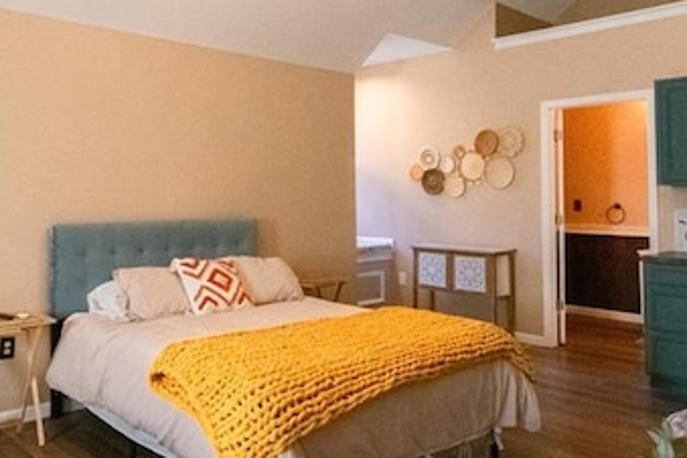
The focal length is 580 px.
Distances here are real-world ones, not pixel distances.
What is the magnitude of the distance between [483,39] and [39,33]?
4.15 metres

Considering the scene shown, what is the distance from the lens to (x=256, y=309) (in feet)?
11.7

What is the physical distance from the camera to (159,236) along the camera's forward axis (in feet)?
12.6

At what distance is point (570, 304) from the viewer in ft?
23.2

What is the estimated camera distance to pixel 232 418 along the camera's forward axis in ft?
6.79

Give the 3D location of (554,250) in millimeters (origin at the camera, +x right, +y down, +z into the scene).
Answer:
(1825, 181, 5566)

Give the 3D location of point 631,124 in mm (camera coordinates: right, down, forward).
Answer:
(2992, -1123, 6728)

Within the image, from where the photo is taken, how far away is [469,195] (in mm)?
6040

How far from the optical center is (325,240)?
521 centimetres

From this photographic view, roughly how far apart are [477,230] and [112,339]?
4032 mm

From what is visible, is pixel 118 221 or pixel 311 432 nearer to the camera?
pixel 311 432

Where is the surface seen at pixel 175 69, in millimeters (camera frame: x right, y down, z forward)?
(-1212, -1139, 4006)

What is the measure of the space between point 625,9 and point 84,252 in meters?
5.49

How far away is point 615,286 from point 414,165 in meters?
2.48

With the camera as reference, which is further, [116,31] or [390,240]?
[390,240]

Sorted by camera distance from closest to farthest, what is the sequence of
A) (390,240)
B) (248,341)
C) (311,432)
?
(311,432) → (248,341) → (390,240)

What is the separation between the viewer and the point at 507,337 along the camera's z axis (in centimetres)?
306

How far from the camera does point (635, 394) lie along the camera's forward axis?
4.35 meters

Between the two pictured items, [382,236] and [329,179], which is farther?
[382,236]

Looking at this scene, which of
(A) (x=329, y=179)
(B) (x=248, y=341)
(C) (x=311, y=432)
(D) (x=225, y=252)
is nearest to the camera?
(C) (x=311, y=432)

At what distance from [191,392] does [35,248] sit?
176 centimetres

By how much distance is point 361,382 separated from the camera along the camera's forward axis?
7.62 ft

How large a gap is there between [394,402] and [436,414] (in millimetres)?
281
